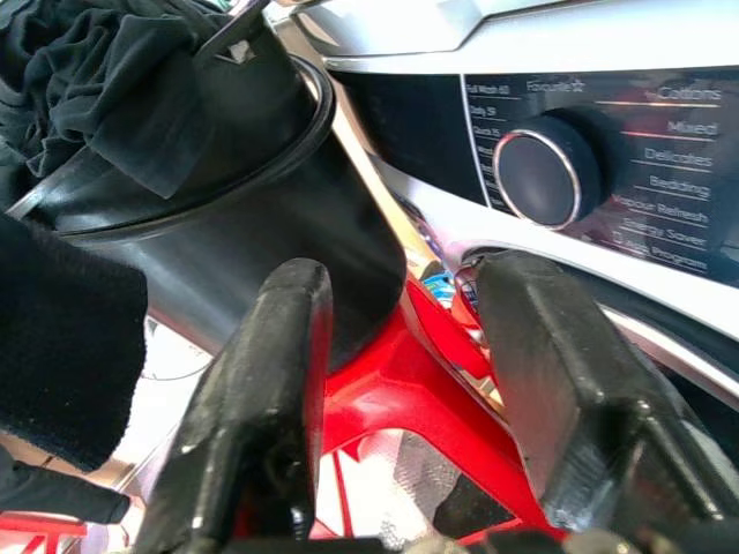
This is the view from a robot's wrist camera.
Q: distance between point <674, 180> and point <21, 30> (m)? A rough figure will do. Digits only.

0.39

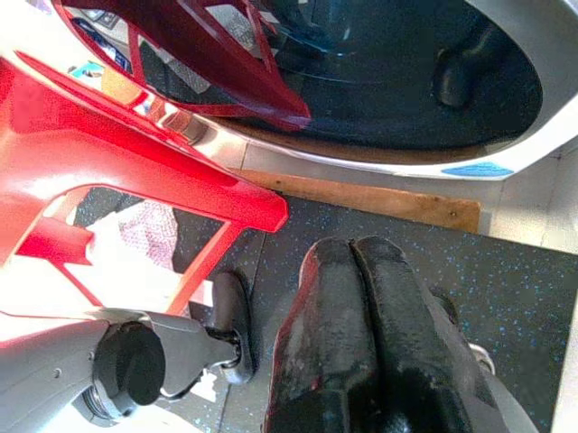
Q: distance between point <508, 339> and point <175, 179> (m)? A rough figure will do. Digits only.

0.54

